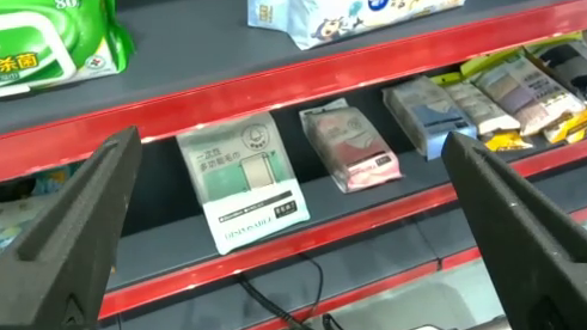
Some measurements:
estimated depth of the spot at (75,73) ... 34.3cm
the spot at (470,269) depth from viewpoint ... 126.5cm
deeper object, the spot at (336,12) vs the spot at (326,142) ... The spot at (326,142)
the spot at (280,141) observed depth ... 74.3cm
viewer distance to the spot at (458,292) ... 122.9cm
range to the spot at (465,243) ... 119.9cm
